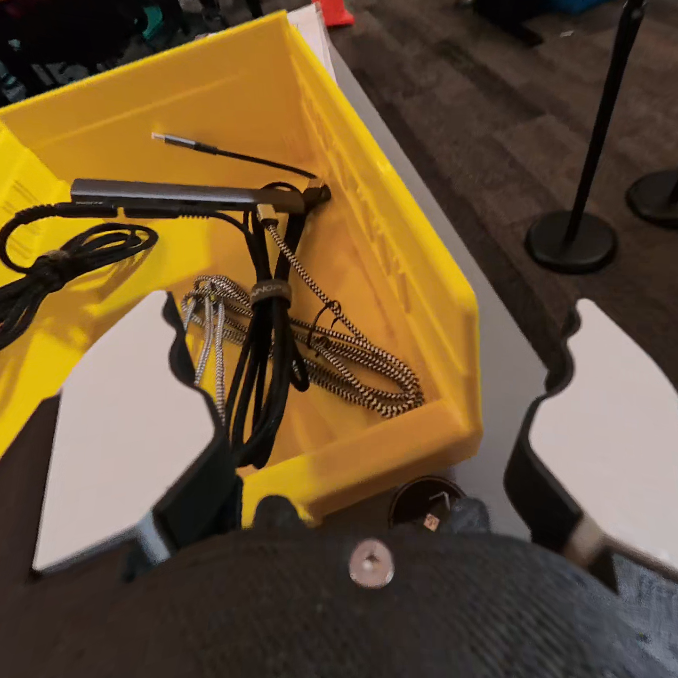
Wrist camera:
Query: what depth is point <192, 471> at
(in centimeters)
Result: 7.1
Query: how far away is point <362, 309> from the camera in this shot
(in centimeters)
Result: 22.0
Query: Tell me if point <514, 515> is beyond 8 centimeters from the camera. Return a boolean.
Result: true
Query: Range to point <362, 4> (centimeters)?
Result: 255.9
